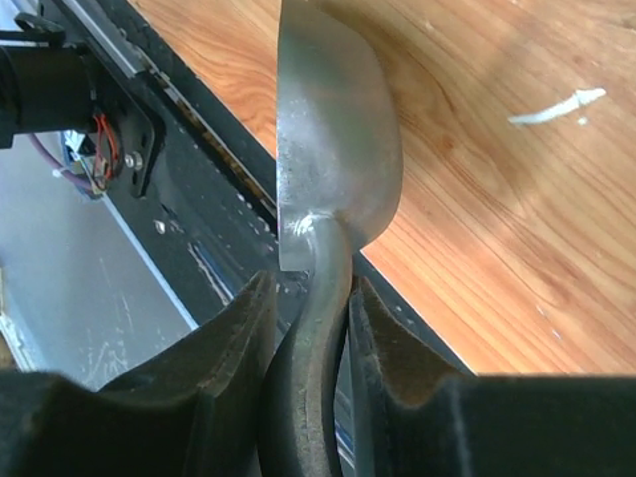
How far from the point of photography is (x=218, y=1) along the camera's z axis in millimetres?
293

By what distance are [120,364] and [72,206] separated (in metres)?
0.16

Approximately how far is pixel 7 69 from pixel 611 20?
0.36 m

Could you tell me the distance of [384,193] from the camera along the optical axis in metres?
0.15

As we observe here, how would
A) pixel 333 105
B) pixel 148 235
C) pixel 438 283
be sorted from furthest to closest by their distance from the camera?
pixel 148 235
pixel 438 283
pixel 333 105

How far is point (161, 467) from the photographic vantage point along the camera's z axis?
5.4cm

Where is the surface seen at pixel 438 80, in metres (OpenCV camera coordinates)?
(0.050, -0.065, 0.209)

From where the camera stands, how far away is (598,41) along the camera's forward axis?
0.17m

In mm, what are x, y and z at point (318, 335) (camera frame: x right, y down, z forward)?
(0, 21, 116)

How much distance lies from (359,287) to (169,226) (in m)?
0.27

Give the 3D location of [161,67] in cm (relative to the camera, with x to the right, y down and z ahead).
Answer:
(-11.3, -12.4, 37.2)

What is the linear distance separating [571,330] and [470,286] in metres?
0.04

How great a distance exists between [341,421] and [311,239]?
189 mm

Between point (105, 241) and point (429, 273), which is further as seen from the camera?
point (105, 241)

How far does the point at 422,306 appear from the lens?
0.791ft

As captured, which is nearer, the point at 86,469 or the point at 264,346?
the point at 86,469

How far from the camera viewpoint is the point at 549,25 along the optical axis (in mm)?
174

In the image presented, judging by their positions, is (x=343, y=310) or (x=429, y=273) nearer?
(x=343, y=310)

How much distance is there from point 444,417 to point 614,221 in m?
0.17

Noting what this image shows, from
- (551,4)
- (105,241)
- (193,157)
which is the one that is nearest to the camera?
(551,4)

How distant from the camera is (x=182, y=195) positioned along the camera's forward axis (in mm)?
361

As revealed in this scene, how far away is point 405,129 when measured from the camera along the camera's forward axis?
22.6 centimetres

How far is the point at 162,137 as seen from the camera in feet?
1.19
